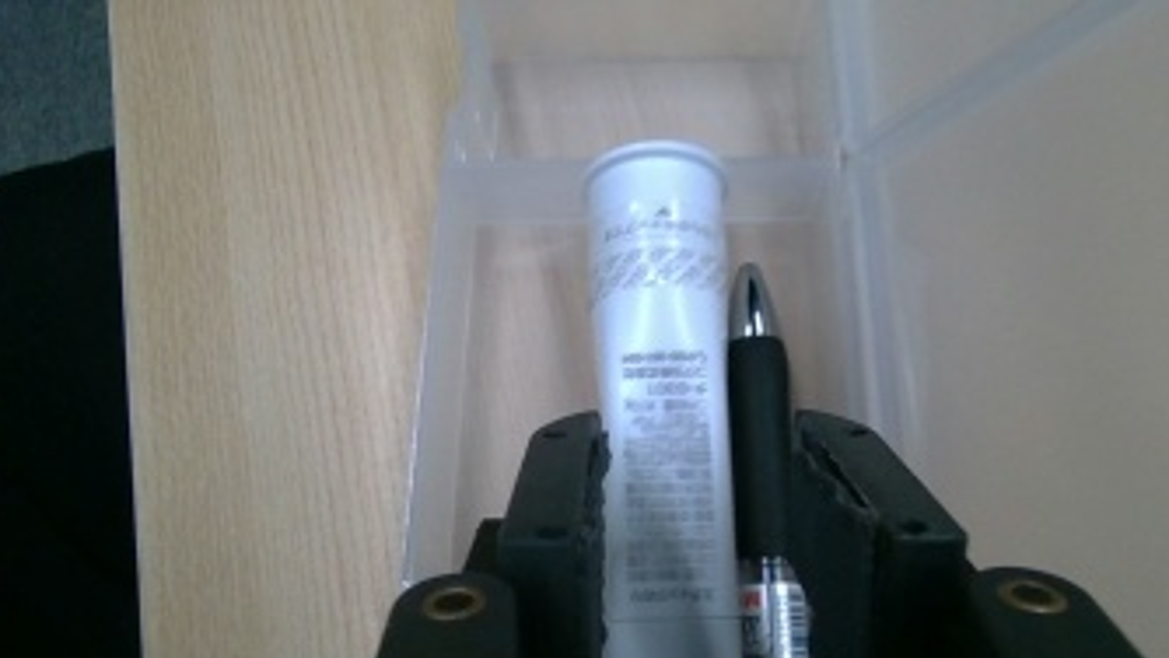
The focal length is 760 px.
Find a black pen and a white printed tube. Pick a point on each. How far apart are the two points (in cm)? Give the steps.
Black pen: at (775, 607), depth ~ 9.5 cm
White printed tube: at (656, 183), depth ~ 12.4 cm
Gap across the image ~ 6.3 cm
Depth gap = 12.4 - 9.5 = 2.9 cm
Straight-line distance = sqrt(gap across the image**2 + depth gap**2) = sqrt(6.3**2 + 2.9**2) = 6.9 cm
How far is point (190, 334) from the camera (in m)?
0.149
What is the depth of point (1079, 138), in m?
0.157
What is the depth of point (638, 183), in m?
0.124
